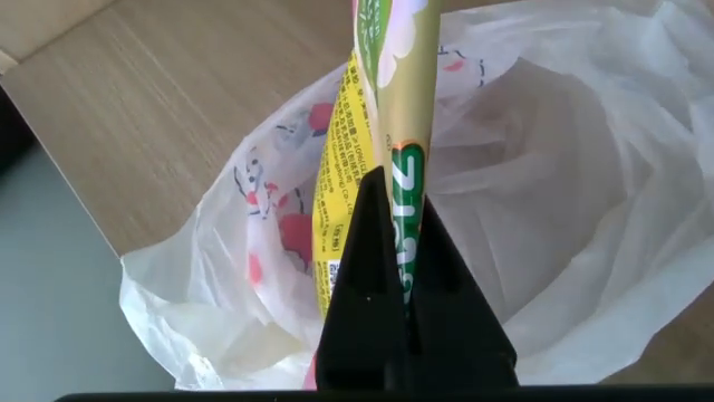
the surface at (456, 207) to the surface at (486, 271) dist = 5.3 centimeters
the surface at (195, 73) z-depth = 35.1 centimeters
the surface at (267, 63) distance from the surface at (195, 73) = 7.0 centimeters
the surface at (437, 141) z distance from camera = 29.1 centimeters
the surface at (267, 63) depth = 34.8 centimeters
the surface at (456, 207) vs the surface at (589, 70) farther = The surface at (456, 207)
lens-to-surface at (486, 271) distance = 26.7 centimeters
